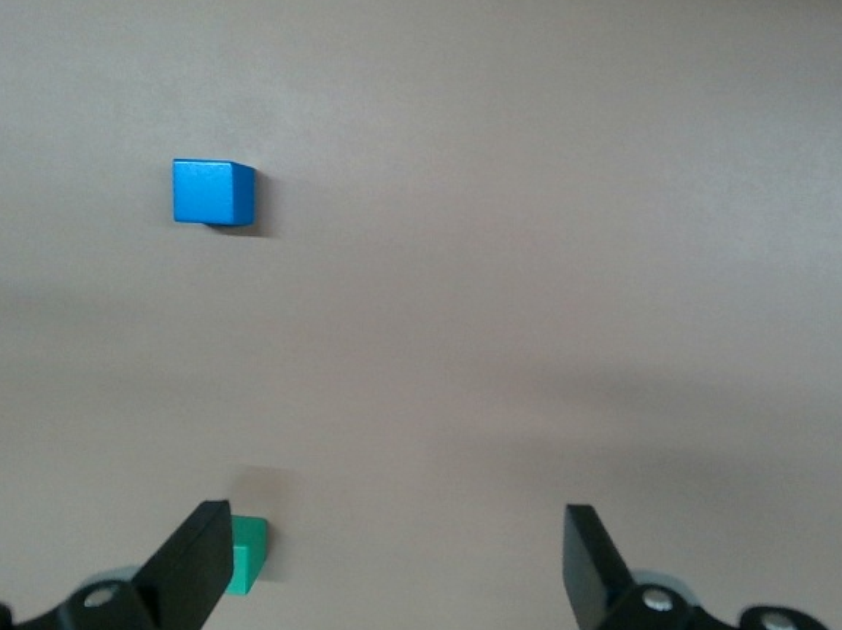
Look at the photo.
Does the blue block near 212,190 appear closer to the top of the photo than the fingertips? Yes.
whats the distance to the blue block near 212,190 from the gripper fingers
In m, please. Around 0.374 m, I'd say.
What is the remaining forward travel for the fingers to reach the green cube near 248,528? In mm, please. Something like 345 mm.
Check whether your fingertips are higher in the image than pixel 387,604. Yes.
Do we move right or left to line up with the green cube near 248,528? I'd say left.
